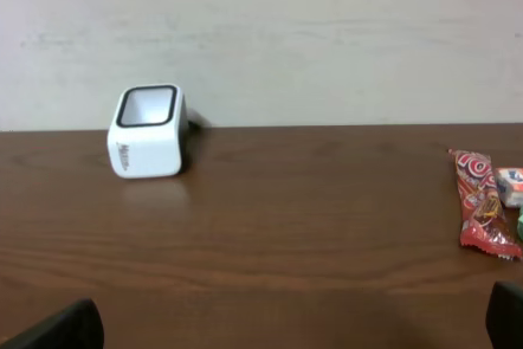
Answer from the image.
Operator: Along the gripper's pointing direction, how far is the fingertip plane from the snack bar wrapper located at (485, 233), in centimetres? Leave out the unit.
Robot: 22.1
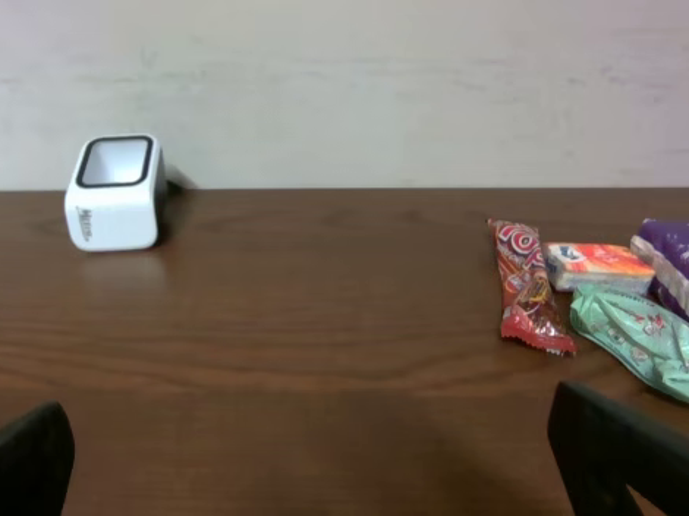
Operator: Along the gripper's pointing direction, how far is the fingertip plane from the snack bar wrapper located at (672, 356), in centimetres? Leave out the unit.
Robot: 17.6
